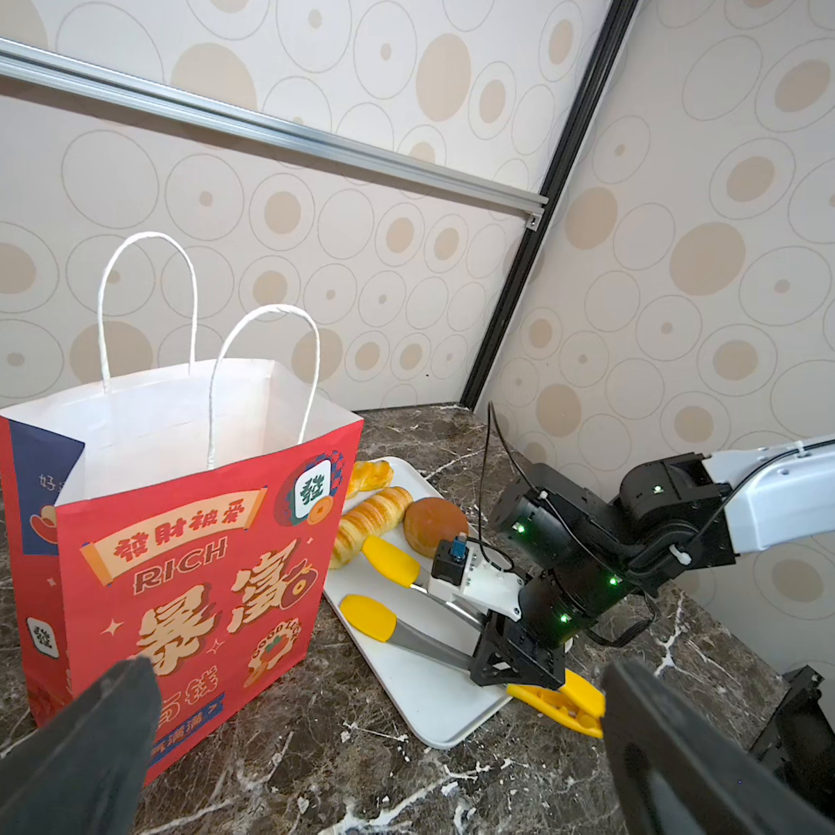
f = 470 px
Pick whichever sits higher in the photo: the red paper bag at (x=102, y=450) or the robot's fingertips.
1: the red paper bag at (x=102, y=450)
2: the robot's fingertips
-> 1: the red paper bag at (x=102, y=450)
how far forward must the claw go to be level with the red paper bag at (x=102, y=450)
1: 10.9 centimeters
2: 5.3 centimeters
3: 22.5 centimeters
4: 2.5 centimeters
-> 3: 22.5 centimeters
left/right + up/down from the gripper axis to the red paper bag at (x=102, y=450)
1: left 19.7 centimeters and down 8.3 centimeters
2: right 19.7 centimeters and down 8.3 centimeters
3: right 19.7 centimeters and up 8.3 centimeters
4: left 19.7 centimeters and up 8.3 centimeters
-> 1: left 19.7 centimeters and down 8.3 centimeters
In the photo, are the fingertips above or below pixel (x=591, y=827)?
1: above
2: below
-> 1: above
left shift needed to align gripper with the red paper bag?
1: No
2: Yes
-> 2: Yes
